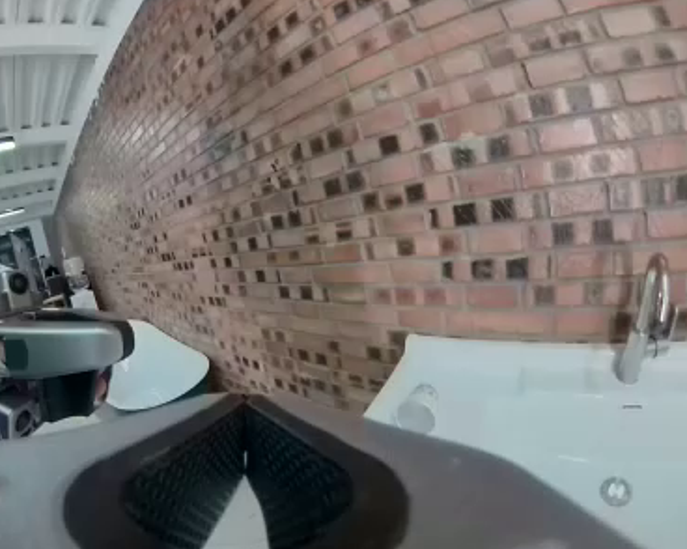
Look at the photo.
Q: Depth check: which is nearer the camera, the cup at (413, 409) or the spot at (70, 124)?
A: cup at (413, 409)
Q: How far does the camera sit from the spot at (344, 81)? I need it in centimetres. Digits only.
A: 63
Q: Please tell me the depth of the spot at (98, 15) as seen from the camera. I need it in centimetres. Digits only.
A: 95
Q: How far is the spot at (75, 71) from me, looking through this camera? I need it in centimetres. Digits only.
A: 132
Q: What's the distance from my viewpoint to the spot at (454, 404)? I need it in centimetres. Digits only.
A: 57
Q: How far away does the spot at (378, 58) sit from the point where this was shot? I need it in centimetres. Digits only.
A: 57
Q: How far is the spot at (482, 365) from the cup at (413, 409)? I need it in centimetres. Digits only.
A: 19
